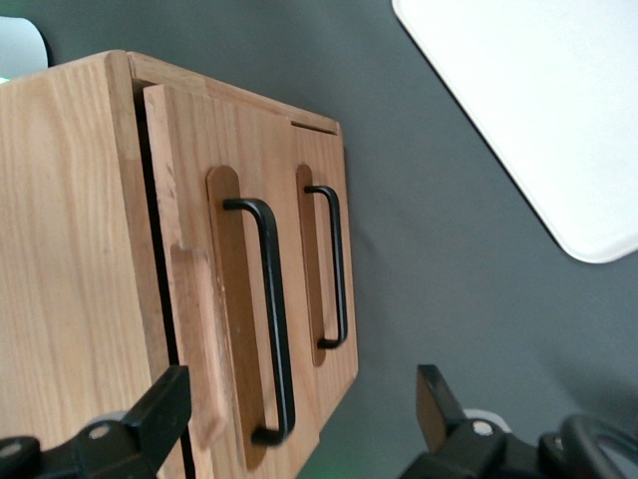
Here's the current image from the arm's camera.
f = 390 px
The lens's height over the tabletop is 0.48 m.
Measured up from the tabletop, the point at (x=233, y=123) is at 0.25 m.
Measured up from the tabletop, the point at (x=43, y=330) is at 0.34 m.
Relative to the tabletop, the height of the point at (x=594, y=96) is 0.00 m.
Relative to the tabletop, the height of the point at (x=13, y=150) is 0.34 m.
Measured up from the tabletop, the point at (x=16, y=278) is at 0.34 m.
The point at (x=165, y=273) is 0.32 m above the tabletop.
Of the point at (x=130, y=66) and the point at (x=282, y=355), the point at (x=282, y=355) is lower.
